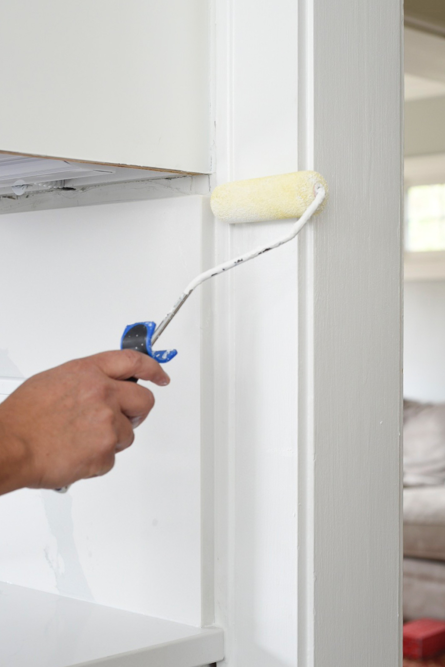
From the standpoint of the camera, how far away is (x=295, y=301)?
2.52 ft

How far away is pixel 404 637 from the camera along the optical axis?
2.87 m

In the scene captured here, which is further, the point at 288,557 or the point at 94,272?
the point at 94,272

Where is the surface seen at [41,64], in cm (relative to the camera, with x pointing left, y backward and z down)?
(16, -68, -24)

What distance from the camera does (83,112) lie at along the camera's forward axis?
0.72 meters

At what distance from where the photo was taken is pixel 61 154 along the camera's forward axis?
2.31ft

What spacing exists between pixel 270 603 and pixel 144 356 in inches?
12.2

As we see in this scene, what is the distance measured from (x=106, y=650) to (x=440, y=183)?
4.41m

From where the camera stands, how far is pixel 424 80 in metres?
4.48

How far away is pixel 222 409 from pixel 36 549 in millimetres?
352

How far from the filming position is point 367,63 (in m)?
0.84

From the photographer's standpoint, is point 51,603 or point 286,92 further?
point 51,603

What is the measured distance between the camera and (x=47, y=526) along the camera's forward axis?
98cm

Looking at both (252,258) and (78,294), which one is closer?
(252,258)

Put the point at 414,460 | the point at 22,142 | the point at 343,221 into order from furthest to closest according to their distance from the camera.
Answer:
the point at 414,460
the point at 343,221
the point at 22,142

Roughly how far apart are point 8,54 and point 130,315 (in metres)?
0.32

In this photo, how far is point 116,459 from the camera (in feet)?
2.94

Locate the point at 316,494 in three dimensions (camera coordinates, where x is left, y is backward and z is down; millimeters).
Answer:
(-95, -776, 162)

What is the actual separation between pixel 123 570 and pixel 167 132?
19.6 inches

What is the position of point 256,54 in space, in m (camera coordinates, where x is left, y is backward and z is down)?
(-0.04, -0.79, -0.29)

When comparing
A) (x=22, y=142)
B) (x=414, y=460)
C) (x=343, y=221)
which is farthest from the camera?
(x=414, y=460)

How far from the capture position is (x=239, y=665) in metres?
0.81

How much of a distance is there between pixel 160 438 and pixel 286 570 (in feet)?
0.65
